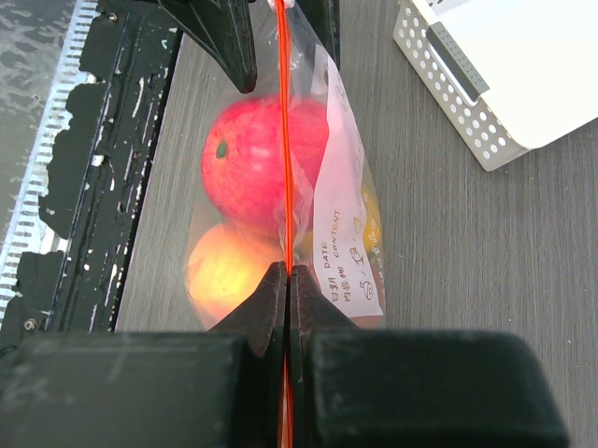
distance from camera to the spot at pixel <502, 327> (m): 0.351
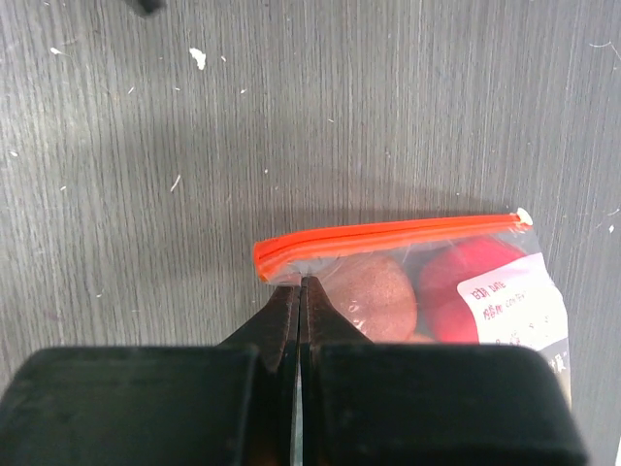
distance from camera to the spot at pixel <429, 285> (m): 0.206
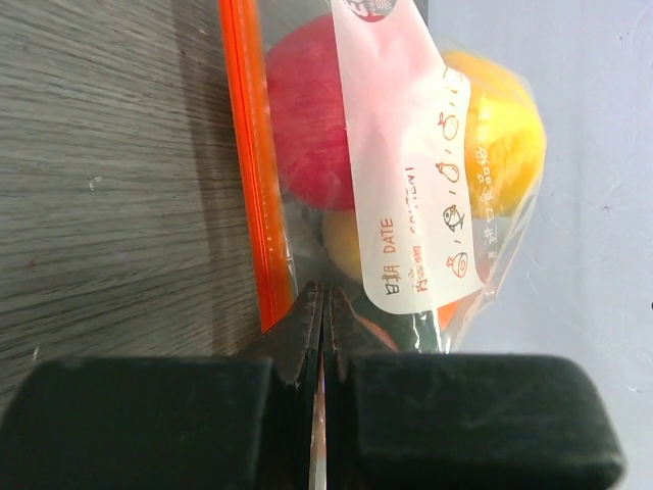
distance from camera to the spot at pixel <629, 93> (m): 0.475
